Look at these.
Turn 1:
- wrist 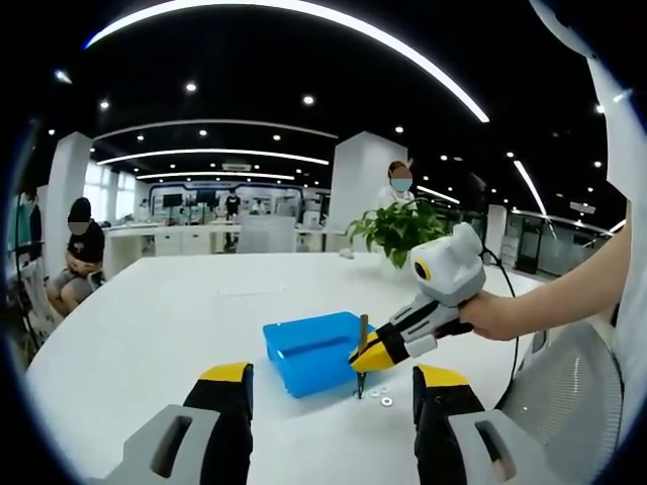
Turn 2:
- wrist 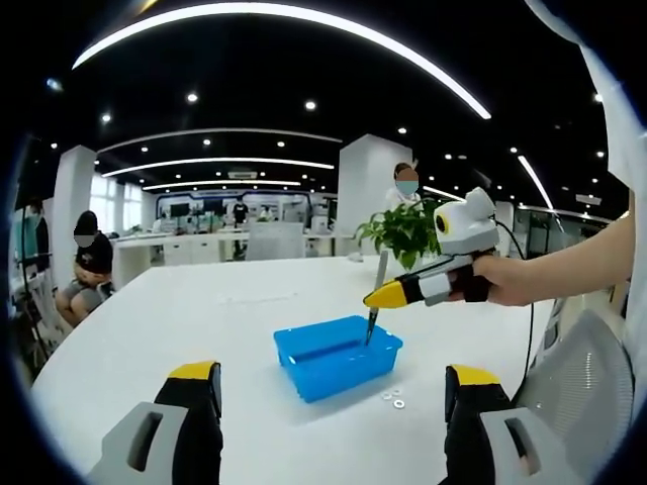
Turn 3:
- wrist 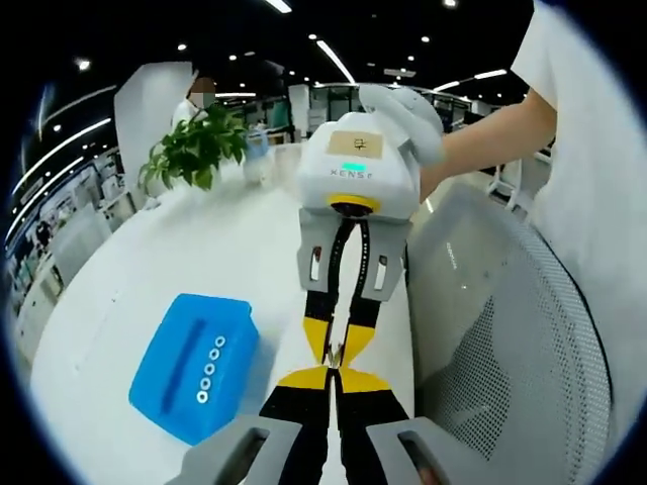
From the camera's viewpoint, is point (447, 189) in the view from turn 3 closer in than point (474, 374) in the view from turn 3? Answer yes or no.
No.
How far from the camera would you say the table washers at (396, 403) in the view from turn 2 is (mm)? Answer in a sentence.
I'd estimate 231 millimeters.
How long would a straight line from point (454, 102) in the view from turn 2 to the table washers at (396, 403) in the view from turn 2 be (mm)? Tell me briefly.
Just about 3094 millimeters.
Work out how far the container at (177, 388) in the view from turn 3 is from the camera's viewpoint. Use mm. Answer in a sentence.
It's roughly 173 millimeters from the lens.
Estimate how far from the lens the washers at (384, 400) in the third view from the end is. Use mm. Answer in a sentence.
It's about 238 millimeters away.
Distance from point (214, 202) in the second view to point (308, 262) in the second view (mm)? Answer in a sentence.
That's roughly 4503 millimeters.
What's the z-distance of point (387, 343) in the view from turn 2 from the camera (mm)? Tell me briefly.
Looks like 321 millimeters.
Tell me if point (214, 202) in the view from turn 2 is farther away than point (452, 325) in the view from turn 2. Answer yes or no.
Yes.
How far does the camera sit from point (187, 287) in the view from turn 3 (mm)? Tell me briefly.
313 millimeters, roughly.
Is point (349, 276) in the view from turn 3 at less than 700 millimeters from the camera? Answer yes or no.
Yes.
